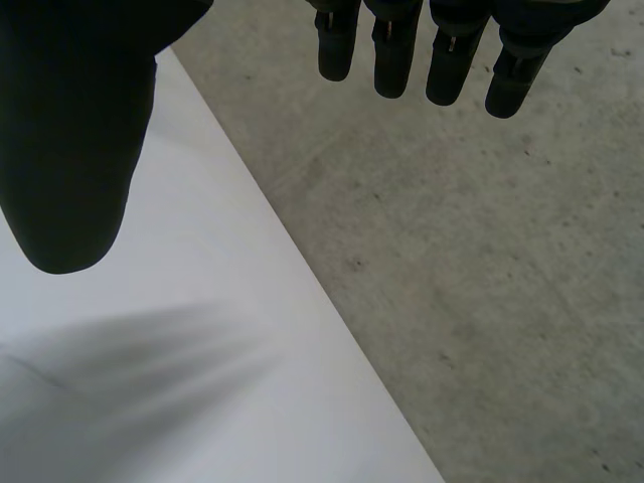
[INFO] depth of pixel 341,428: 44 centimeters
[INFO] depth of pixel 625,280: 55 centimeters
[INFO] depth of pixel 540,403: 58 centimeters
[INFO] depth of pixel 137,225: 36 centimeters
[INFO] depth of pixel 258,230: 61 centimeters
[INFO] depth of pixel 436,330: 63 centimeters
